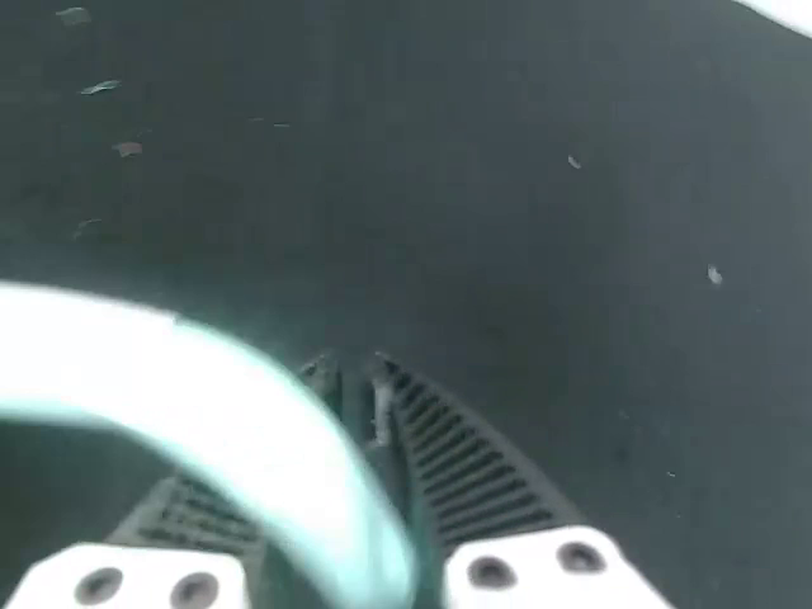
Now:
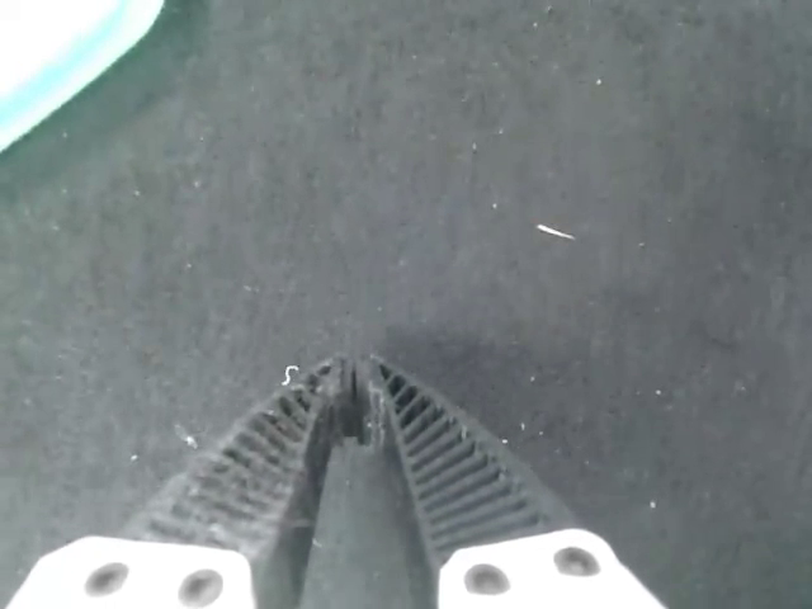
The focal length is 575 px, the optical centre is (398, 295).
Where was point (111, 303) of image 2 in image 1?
out of view
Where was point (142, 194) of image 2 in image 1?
out of view
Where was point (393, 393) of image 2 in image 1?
on the gripper
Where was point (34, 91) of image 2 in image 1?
out of view
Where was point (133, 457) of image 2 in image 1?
out of view
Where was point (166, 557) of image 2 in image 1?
on the gripper
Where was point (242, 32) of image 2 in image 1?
out of view
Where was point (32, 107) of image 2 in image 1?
out of view
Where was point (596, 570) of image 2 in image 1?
on the gripper
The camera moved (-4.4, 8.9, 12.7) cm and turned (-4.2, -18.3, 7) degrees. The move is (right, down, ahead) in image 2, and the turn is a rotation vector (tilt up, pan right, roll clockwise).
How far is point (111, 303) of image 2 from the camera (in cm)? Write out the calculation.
Match in image 1: out of view, so can't triangulate
Depth ≈ 14.0 cm
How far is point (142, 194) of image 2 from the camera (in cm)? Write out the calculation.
Match in image 1: out of view, so can't triangulate
Depth ≈ 14.2 cm
